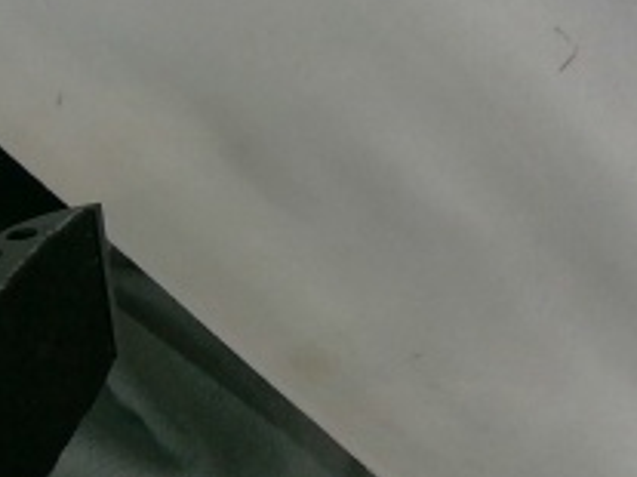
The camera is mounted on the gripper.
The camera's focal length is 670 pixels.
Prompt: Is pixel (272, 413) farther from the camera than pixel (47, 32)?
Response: Yes

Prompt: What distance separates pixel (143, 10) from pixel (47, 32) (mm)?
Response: Somewhere around 21 millimeters.

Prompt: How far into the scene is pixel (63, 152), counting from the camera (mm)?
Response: Somewhere near 144 millimeters.

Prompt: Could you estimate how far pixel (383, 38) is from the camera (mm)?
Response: Estimated at 126 millimeters.

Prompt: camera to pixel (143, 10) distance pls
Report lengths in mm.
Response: Depth: 133 millimeters.

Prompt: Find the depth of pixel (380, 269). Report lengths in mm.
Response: Looks like 140 millimeters.

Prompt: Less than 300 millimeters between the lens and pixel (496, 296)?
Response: Yes

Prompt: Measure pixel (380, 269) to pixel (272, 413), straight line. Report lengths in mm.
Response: Best guess: 71 millimeters.

